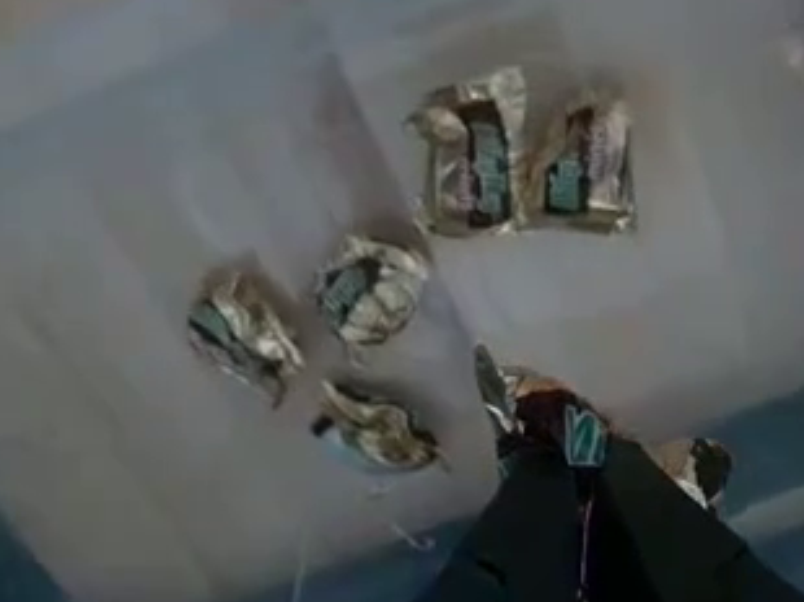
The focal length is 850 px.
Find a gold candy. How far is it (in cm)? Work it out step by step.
Pixel: (468, 118)
Opposite edges: (466, 81), (466, 234)
Size in the image = 234 − 81 = 153 px
Actual size ≈ 4.6 cm
Depth = focal length × actual size / size in the image = 850 × 4.6 / 153 = 25.6 cm
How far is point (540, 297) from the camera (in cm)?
28.4
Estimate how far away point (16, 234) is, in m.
0.279
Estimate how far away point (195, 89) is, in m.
0.260
